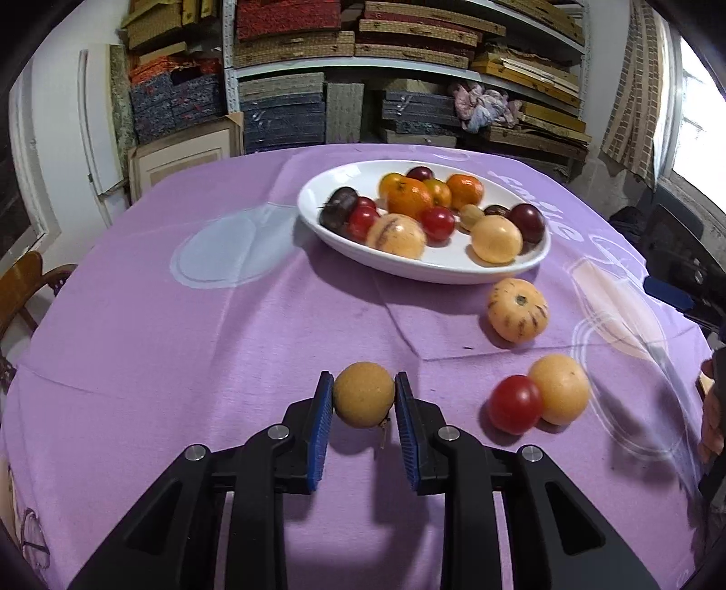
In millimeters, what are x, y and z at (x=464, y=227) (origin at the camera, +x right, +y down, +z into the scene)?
(101, -82, 260)

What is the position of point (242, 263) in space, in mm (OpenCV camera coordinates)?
(-112, -42, 237)

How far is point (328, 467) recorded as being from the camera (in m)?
0.12

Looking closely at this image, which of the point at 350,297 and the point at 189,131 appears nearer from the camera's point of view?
the point at 350,297

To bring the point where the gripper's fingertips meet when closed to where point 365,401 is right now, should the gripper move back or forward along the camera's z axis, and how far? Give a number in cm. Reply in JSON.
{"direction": "back", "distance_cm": 2.5}

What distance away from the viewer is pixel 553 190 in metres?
0.46

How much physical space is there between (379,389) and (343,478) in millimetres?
53

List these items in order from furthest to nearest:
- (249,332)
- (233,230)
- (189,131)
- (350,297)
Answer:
(189,131) > (233,230) > (350,297) > (249,332)

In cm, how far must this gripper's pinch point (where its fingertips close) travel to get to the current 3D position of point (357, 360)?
3.6

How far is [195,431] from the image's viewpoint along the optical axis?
0.13 m

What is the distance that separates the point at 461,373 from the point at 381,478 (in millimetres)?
78

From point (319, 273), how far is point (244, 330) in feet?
0.25

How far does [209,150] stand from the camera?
3.188 ft

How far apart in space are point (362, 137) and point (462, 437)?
147.9 cm

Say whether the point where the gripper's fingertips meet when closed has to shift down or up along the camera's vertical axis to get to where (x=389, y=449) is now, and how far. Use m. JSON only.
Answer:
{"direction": "down", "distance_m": 0.036}

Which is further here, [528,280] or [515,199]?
[515,199]

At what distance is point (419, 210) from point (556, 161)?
1.59 meters

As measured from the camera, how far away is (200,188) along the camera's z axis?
1.323 feet

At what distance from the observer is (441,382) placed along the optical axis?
6.03 inches

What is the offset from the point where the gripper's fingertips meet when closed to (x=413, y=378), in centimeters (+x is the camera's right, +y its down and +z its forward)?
(2.8, 0.5, 2.5)

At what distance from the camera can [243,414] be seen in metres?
0.14

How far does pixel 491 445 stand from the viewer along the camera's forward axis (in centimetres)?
12.6

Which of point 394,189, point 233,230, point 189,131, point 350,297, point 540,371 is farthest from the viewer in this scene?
point 189,131

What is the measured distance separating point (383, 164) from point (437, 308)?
244 mm

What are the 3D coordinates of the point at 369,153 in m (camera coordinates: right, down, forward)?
(0.010, -0.321, 0.511)

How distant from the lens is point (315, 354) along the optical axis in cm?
16.8

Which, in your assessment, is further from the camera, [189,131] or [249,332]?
[189,131]
